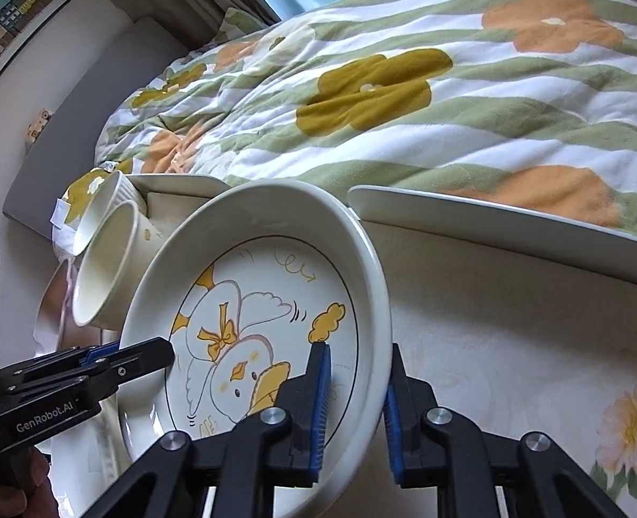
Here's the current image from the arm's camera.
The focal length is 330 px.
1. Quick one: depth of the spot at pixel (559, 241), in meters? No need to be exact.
0.10 meters
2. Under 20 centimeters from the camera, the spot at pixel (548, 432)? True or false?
true
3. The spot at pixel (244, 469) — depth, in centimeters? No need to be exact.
6 centimeters
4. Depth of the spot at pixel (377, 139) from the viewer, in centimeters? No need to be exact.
42 centimeters
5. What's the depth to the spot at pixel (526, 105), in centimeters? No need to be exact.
33 centimeters
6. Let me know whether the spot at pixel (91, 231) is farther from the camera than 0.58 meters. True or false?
false
